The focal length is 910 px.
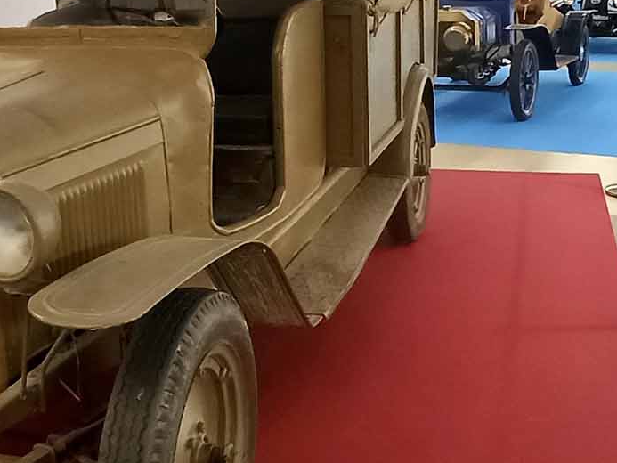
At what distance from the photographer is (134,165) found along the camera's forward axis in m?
2.42

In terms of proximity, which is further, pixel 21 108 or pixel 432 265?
pixel 432 265

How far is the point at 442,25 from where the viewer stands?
26.6ft

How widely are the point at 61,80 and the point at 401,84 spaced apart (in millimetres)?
2107

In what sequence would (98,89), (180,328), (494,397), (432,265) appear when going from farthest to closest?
(432,265)
(494,397)
(98,89)
(180,328)

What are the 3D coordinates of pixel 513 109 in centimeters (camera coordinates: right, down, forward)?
(187, -113, 857)

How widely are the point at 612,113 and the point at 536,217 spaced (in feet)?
13.6

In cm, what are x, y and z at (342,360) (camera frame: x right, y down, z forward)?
(12, 48, 354)

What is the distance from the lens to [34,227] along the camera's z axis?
1850mm

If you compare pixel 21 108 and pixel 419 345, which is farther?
pixel 419 345

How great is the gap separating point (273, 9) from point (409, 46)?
0.98 meters

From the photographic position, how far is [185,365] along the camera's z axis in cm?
203

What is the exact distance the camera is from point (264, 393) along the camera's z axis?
3284 mm

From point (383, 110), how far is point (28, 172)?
2059 millimetres

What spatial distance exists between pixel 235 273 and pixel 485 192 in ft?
11.6

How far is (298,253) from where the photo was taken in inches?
136

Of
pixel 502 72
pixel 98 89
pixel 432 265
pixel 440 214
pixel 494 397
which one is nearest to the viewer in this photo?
pixel 98 89

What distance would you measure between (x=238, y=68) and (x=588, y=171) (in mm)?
3602

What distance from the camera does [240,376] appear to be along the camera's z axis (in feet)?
7.79

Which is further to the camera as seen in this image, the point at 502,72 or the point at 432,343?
the point at 502,72

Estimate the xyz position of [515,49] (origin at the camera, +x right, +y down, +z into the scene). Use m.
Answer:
(1.89, -1.68, 8.50)

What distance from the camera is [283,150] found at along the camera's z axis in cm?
303

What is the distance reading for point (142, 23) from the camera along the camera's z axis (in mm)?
2802
